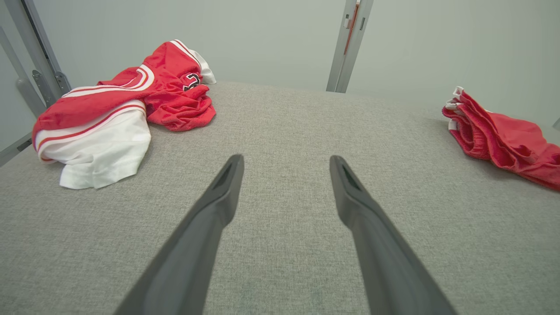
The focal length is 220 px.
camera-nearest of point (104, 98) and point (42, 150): point (42, 150)
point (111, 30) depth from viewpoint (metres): 0.665
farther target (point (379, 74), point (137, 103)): point (379, 74)
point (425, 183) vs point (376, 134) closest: point (425, 183)
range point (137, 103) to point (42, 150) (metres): 0.104
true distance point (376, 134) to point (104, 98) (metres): 0.362
